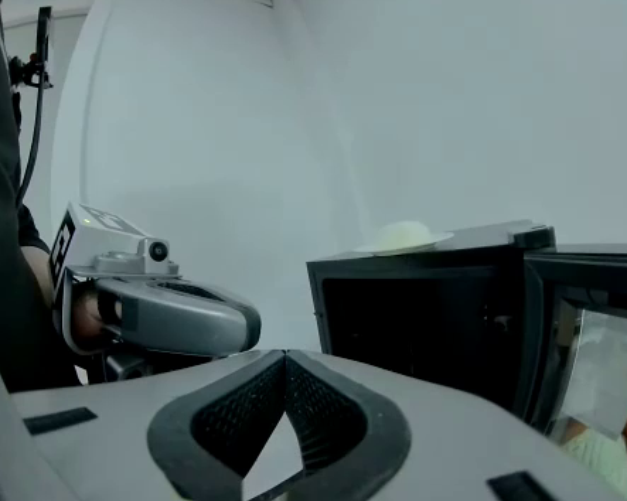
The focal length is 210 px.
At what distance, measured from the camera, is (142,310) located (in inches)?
3.65

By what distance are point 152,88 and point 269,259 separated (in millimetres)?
794

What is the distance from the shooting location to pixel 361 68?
2.568 feet

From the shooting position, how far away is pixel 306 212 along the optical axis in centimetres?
86.9

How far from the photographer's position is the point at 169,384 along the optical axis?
6.0 centimetres

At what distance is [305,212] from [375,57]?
0.76 metres

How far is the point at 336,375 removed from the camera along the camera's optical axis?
3.16 inches

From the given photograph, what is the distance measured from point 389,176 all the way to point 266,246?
1.793 feet

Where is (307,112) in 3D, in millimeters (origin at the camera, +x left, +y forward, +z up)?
(15, 1031, 738)

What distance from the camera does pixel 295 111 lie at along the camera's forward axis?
92.2 cm

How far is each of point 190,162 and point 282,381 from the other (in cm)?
74.6

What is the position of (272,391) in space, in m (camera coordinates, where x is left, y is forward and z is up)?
(0.018, 0.091, -0.068)

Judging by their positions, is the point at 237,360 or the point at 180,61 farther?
the point at 180,61

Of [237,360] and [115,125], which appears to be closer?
[237,360]

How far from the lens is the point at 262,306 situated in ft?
2.32

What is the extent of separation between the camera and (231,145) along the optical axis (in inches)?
28.11

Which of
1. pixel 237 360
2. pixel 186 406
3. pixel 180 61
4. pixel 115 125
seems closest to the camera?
pixel 186 406

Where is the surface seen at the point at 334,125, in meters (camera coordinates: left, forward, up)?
(-0.113, 0.944, 0.598)

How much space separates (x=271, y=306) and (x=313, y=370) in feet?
2.21

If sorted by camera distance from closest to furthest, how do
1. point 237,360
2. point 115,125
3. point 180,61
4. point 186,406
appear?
1. point 186,406
2. point 237,360
3. point 115,125
4. point 180,61

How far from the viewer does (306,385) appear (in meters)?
0.09

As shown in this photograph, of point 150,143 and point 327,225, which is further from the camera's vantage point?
point 327,225
